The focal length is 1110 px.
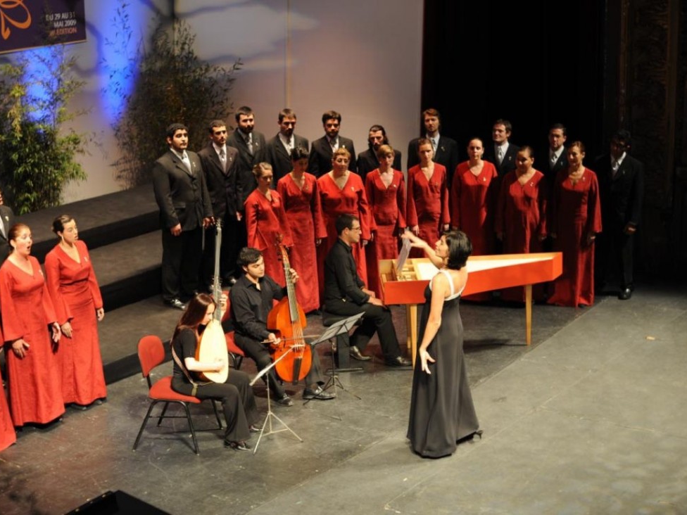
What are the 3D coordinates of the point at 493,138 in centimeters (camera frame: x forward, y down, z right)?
(952, -102, 129)

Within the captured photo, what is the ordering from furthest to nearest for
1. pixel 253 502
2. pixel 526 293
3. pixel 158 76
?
1. pixel 158 76
2. pixel 526 293
3. pixel 253 502

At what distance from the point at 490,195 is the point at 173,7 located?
14.7ft

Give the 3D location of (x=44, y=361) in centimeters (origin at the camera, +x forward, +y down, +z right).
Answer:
(697, 66, -188)

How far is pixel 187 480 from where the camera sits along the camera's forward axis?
6.20 meters

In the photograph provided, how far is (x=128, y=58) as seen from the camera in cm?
1121

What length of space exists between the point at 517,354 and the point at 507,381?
0.55m

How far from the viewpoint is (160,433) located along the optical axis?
684cm

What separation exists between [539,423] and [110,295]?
3.58 metres

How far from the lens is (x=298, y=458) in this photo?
6.47 m

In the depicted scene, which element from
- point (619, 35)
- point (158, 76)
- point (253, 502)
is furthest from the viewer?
point (158, 76)

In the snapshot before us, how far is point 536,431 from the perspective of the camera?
678cm

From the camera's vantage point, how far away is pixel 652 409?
7.07 m

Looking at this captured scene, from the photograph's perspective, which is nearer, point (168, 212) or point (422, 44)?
point (168, 212)

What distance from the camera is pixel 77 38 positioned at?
417 inches

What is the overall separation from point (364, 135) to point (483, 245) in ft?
6.66

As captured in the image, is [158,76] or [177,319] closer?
[177,319]

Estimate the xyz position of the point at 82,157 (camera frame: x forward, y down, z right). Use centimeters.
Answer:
(1082, -97, -255)

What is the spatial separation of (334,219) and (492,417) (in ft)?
8.33

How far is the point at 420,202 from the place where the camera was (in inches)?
360

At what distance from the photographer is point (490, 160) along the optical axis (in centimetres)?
953

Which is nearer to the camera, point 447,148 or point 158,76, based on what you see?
point 447,148

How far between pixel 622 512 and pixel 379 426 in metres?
1.69
